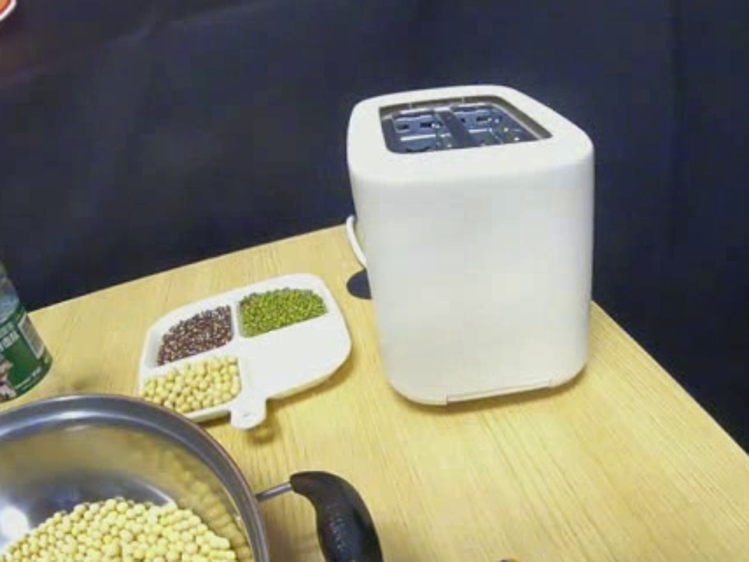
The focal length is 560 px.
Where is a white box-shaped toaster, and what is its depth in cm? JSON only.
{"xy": [480, 244], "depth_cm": 25.0}
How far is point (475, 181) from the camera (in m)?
0.232
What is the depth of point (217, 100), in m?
0.531
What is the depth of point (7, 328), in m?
0.279
